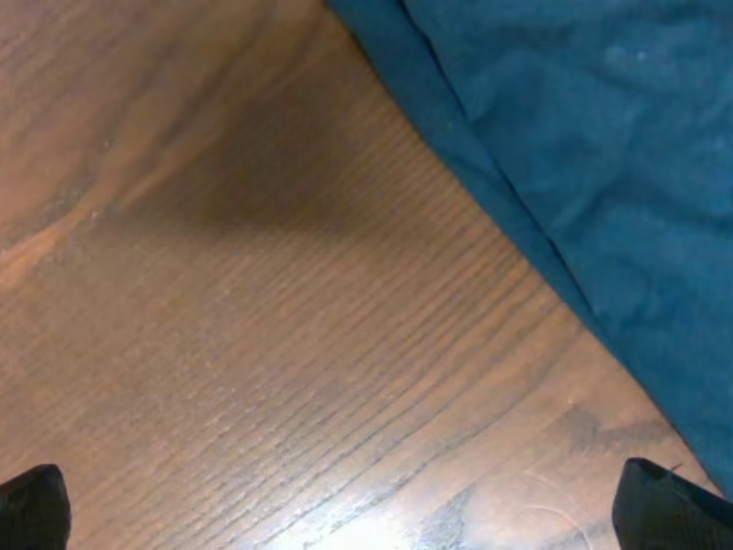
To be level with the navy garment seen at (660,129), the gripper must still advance 168 millimeters.
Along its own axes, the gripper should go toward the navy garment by 133 millimeters right and 43 millimeters up.
